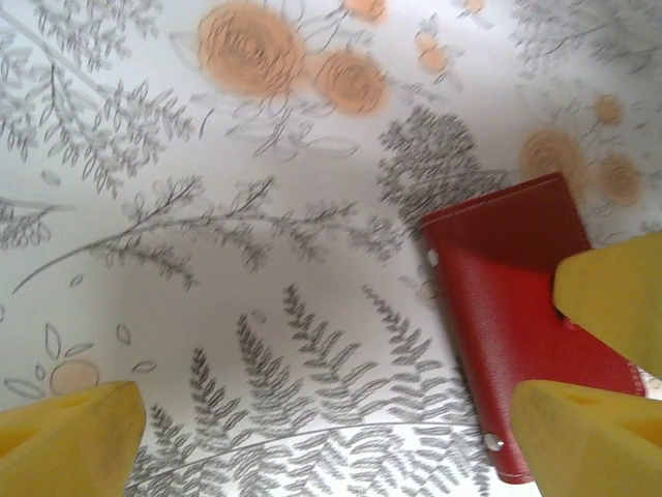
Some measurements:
Report the depth value at the card holder @ (505, 300). Round it.

0.15 m

I'm wondering how far the card holder @ (505, 300) is from pixel (632, 462). Round it.

0.09 m

How far into the scene is pixel (52, 375), counting from the camera? Round it.

0.12 m

What is the depth value of the metal snap @ (493, 442)? Round it.

0.15 m

Pixel (632, 462) is how far from the camera? Round it.

0.07 m

In terms of distance from the camera, does pixel (624, 263) exceed pixel (253, 325)?

no

I'd like the distance from the camera to pixel (78, 178). Round it.

0.13 m

hey which is further back, pixel (334, 415) or pixel (416, 109)

pixel (416, 109)

